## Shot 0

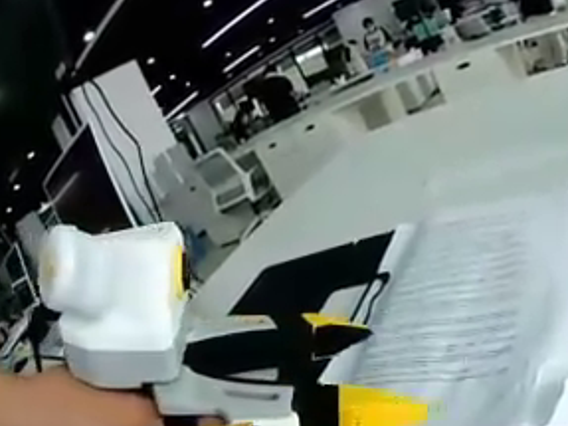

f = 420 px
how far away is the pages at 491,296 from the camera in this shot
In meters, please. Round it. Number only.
0.29
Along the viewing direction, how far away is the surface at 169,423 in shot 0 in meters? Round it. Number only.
0.19
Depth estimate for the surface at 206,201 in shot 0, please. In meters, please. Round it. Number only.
3.78
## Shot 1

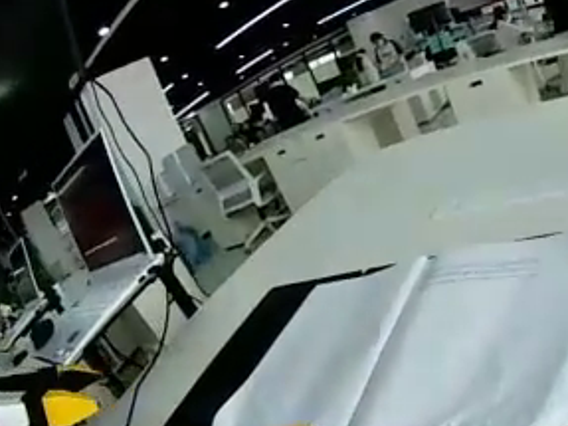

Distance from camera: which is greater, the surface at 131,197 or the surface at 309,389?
surface at 131,197
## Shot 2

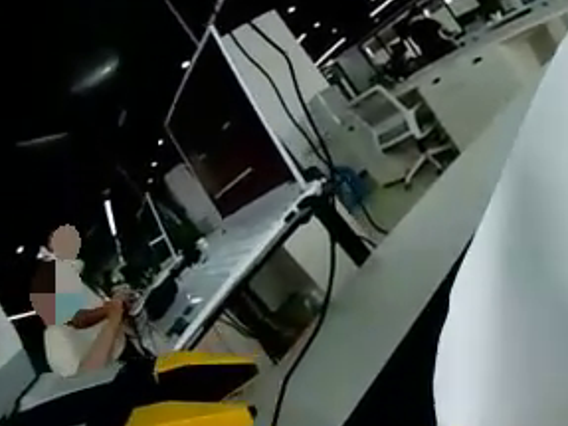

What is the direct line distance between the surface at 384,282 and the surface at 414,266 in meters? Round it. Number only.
0.04
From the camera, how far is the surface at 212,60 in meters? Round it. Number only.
0.51
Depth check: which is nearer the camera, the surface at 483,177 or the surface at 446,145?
surface at 483,177
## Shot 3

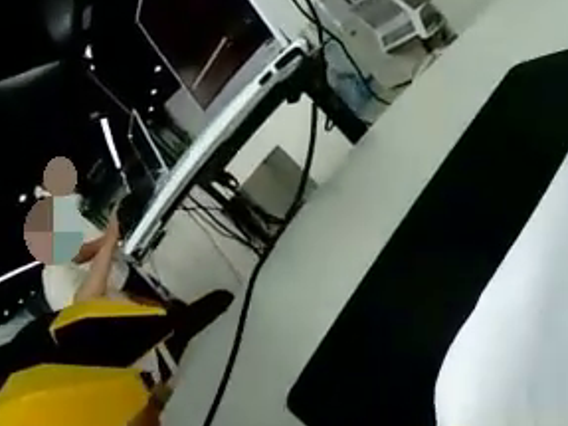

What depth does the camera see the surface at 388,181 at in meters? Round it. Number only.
0.33
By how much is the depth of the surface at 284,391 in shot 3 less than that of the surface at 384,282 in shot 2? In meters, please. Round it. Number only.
0.25
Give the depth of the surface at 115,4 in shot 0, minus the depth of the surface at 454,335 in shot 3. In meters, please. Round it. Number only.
3.20
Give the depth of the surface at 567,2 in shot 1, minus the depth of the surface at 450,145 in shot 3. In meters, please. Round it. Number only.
2.94
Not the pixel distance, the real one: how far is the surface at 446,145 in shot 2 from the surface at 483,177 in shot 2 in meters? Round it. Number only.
2.77
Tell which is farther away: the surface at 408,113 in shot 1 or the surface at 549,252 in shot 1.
surface at 408,113 in shot 1
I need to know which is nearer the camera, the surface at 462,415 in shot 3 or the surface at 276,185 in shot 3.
surface at 462,415 in shot 3
